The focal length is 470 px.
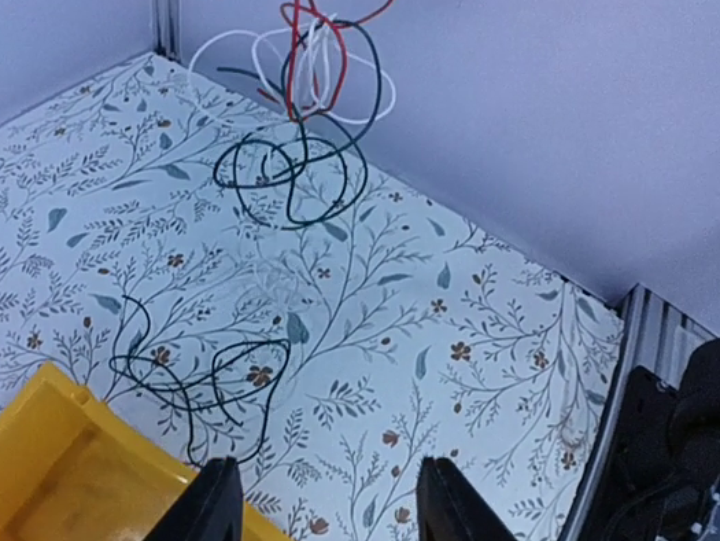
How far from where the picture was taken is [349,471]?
300mm

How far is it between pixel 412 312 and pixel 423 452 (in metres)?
0.121

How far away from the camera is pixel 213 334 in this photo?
0.342m

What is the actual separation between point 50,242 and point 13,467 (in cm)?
21.9

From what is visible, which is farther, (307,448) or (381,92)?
(381,92)

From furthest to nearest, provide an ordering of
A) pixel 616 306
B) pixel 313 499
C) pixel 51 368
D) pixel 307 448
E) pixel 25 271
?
1. pixel 616 306
2. pixel 25 271
3. pixel 307 448
4. pixel 313 499
5. pixel 51 368

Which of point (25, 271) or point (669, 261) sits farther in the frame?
point (669, 261)

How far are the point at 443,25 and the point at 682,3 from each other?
23.1 centimetres

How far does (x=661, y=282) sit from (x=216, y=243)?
1.549 ft

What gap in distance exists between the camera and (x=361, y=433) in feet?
1.046

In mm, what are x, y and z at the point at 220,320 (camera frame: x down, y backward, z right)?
(39, -350, -108)

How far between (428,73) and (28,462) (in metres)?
0.489

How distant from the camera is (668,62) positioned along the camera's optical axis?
0.318m

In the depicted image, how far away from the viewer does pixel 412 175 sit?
0.556 meters

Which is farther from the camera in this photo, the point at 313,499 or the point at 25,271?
the point at 25,271

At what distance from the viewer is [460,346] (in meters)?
0.380

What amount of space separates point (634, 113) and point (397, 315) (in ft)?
0.942

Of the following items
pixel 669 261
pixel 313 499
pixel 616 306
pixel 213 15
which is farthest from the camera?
pixel 213 15

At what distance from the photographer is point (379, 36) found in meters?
0.459

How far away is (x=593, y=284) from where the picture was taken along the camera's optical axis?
508 mm

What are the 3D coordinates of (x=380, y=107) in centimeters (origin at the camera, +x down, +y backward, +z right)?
(-18.8, -51.9, 2.5)

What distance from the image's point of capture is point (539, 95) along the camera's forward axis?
409 mm

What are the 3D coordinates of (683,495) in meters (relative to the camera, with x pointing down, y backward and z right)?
(0.203, -0.319, 0.290)
